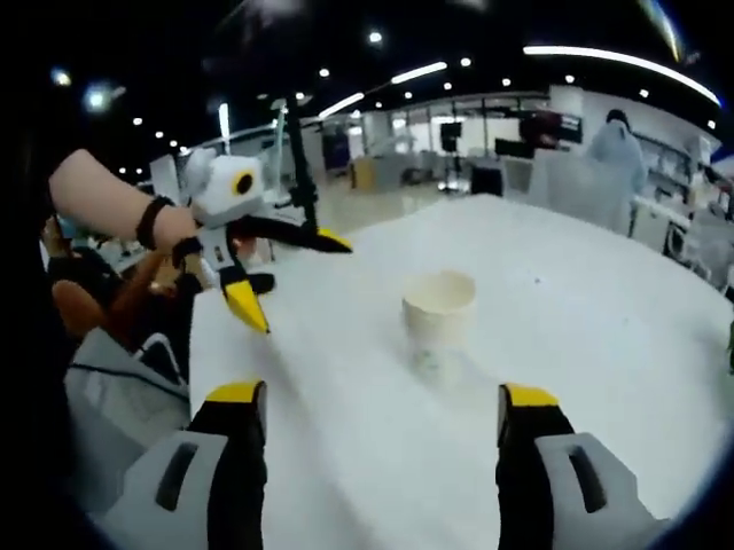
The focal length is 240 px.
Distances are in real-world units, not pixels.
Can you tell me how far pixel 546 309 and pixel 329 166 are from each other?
6.127 meters

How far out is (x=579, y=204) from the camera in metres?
0.693

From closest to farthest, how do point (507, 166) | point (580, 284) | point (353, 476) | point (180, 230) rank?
point (353, 476)
point (180, 230)
point (580, 284)
point (507, 166)

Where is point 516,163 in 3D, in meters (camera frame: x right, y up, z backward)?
(1.089, 0.921, -1.556)

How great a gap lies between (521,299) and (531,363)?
13.8 cm

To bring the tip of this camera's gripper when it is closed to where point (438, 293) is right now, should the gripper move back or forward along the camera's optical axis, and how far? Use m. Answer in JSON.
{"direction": "forward", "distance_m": 0.087}

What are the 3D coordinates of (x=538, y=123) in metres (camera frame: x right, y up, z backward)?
(1.769, 1.739, -1.861)

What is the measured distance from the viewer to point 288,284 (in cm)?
48.1

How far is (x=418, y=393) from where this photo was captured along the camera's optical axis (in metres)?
0.241

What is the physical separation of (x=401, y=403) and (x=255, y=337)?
251 mm

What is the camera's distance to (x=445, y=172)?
511.6cm

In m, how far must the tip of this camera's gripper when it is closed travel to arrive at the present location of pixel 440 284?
0.119

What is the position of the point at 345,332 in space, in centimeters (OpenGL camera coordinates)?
(-4.8, -7.7, -34.1)

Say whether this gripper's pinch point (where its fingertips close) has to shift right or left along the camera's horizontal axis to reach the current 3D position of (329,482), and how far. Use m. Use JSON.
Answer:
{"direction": "left", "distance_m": 0.056}

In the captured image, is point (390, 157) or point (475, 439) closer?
point (475, 439)

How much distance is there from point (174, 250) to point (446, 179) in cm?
572.7

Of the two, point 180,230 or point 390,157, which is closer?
point 180,230

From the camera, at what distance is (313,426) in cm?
21.4

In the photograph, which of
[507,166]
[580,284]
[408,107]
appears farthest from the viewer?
[408,107]

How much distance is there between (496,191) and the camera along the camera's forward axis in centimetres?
369.7

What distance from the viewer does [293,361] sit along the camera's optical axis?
0.298 meters

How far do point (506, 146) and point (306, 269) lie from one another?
16.533 feet

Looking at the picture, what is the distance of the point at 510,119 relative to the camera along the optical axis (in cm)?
395.5

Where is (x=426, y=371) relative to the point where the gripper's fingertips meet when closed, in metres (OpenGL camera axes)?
(0.041, -0.049, -0.130)

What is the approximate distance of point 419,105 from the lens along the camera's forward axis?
464.0 centimetres

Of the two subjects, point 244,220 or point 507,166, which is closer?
point 244,220

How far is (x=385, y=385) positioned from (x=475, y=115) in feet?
19.761
